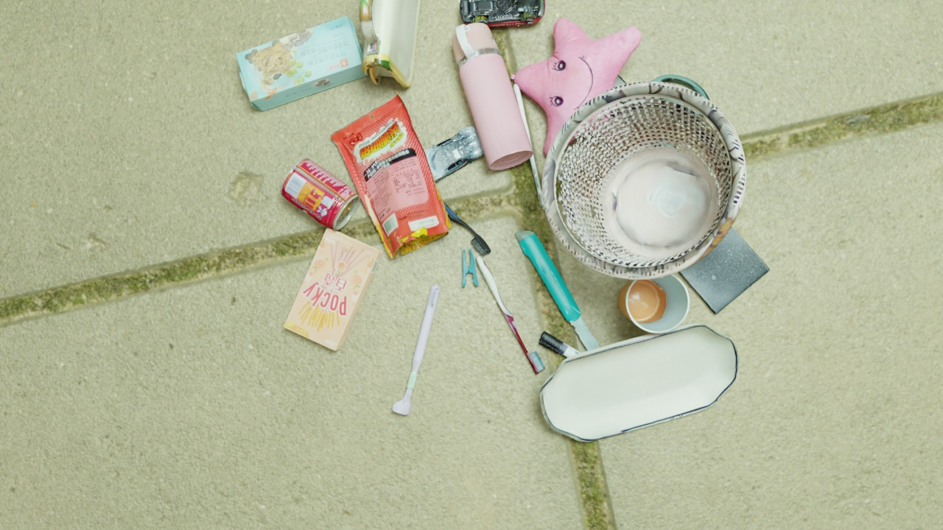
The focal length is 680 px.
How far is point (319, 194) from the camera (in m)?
0.92
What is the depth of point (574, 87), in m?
0.90
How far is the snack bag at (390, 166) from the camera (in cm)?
94.9
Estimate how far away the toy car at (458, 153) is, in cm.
96.2
